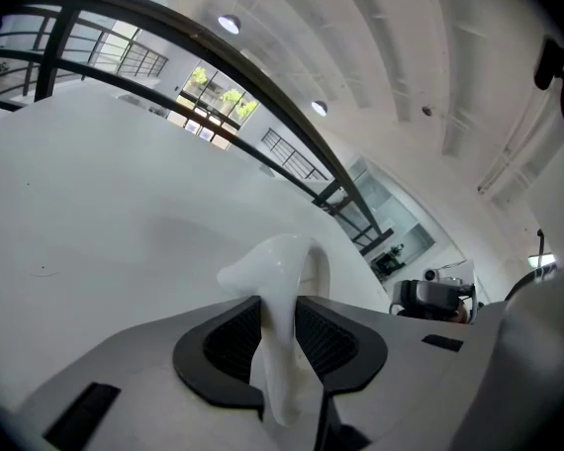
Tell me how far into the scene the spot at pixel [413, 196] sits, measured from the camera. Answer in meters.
3.257 meters
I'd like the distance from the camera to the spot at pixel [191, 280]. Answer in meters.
0.128 meters
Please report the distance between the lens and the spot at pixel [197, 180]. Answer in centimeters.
23.3 centimeters
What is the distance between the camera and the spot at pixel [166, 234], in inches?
5.4 inches
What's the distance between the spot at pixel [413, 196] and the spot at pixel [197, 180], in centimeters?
477.5 centimeters
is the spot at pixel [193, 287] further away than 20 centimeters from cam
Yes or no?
No
